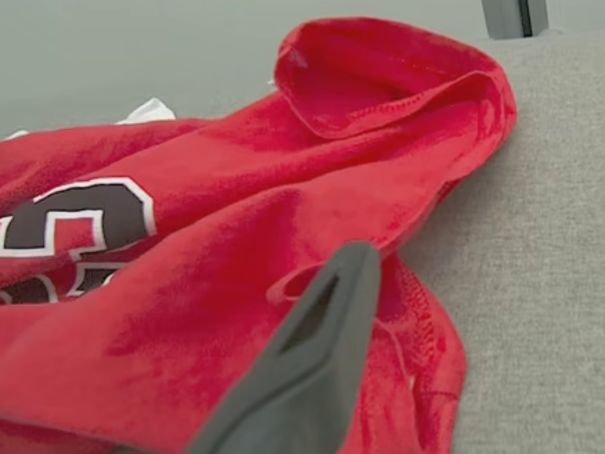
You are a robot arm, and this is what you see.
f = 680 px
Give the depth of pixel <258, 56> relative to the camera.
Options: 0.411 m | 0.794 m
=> 0.794 m
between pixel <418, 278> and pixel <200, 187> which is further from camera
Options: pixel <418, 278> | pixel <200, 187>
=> pixel <200, 187>
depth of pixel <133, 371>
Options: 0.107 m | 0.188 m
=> 0.188 m
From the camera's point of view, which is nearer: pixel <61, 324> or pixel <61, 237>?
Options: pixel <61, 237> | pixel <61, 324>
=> pixel <61, 324>
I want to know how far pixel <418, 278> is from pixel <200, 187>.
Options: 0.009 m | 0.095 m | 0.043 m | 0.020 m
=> 0.095 m
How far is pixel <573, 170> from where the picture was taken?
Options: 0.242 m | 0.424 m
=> 0.242 m
